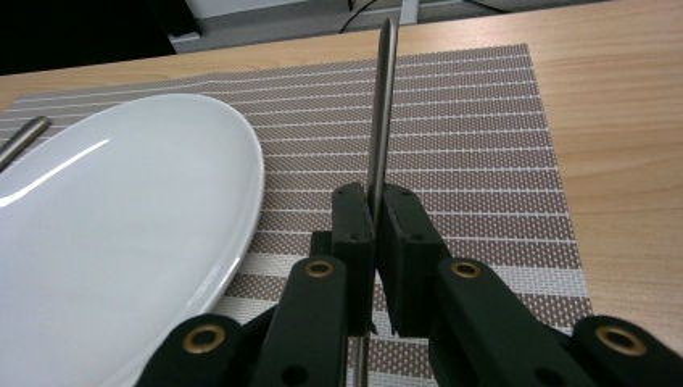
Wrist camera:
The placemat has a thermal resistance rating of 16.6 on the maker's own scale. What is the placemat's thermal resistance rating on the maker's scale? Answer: The placemat's rating is 16.6 on the maker's scale.
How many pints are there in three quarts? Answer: There are six pints in three quarts.
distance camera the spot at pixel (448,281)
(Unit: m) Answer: 0.066m
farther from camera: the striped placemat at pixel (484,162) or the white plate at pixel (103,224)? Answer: the white plate
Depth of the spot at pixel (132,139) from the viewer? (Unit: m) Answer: 0.239m
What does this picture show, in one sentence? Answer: It shows a black gripper grasping a thin metal utensil beside a white plate on a striped placemat.
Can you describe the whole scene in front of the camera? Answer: A dark gripper is holding a slim metal utensil upright above a striped woven placemat on a light wooden table. A glossy white plate sits on the left, with the end of another metal utensil showing beyond it.
